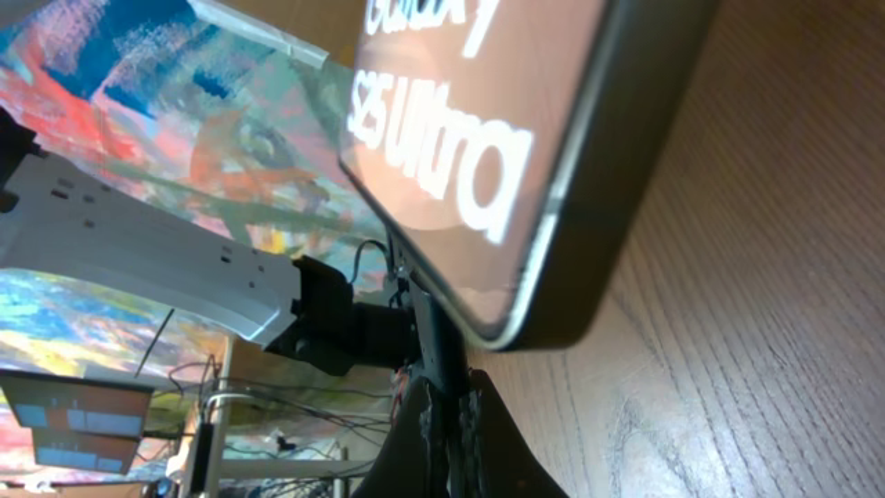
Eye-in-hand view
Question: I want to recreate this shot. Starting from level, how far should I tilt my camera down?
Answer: 32°

